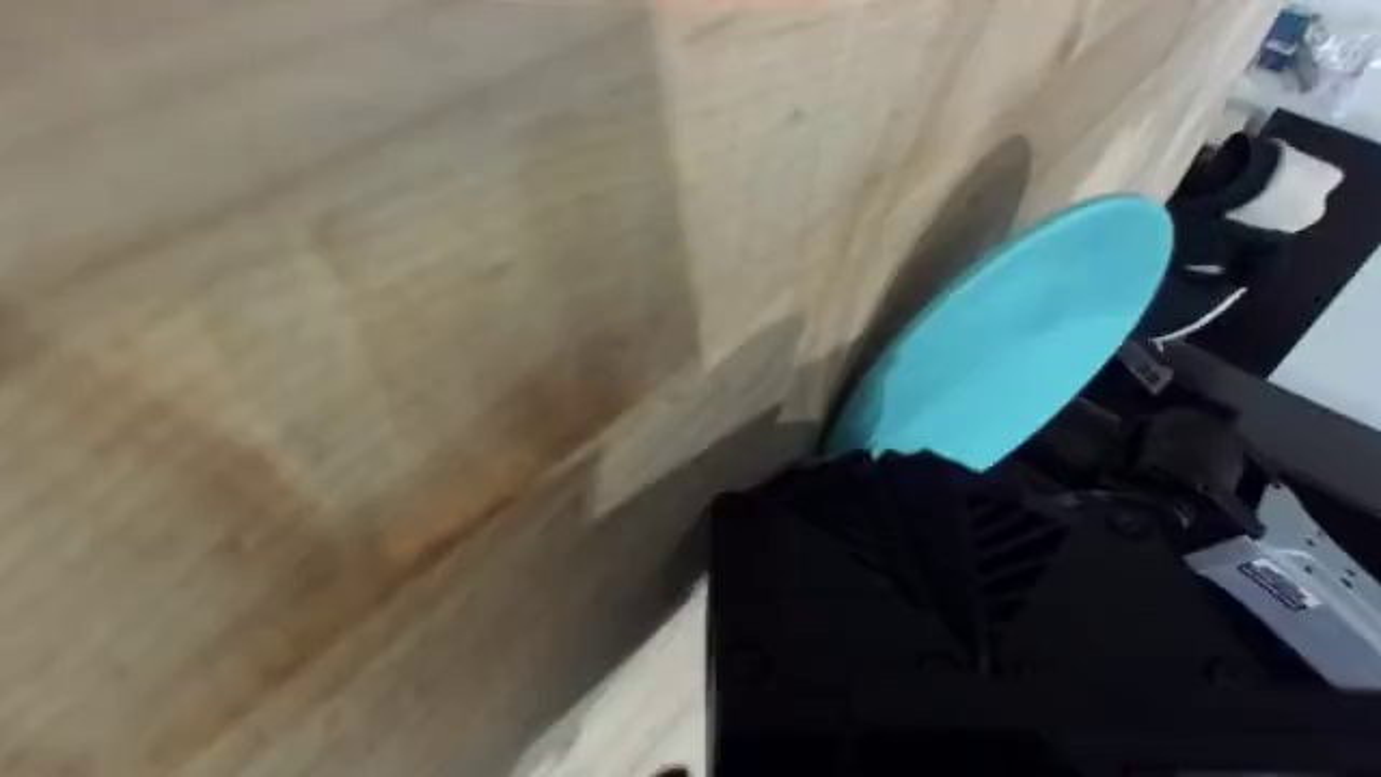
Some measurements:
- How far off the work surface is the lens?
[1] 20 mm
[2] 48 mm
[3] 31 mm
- 2
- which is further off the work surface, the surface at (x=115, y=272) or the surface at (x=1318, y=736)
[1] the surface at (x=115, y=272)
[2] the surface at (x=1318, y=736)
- 2
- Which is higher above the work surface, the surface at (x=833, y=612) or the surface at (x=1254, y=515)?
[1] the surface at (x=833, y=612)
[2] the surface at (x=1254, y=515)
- 2
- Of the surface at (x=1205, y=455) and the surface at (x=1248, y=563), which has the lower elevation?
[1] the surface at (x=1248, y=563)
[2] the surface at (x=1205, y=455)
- 2
